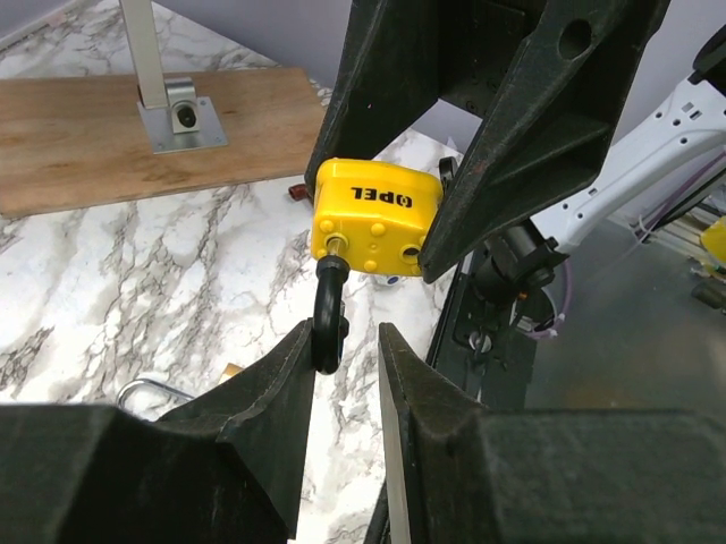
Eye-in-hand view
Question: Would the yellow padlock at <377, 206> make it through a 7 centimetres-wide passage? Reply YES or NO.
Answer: YES

